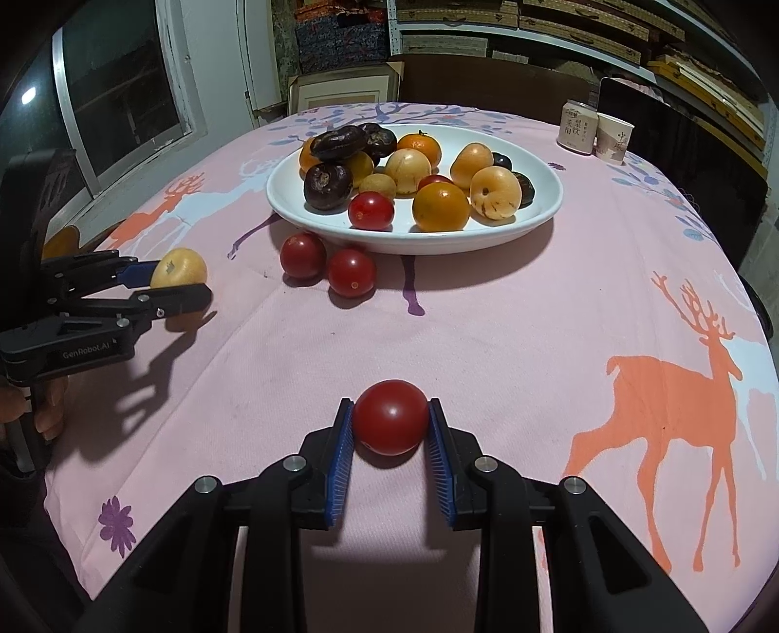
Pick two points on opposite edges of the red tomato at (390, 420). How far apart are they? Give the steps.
Actual span: about 2.9 cm
Edges: (390, 380), (390, 455)
Span in pixels = 455 - 380 = 75 px
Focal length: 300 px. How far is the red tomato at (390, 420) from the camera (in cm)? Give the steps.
Depth = focal length * actual span / span in pixels = 300 * 2.9 / 75 = 11.6 cm
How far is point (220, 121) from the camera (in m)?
1.010
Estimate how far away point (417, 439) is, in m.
0.110
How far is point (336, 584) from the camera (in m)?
0.085
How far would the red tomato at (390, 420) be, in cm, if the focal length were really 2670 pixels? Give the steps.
Depth = focal length * actual span / span in pixels = 2670 * 2.9 / 75 = 103.2 cm
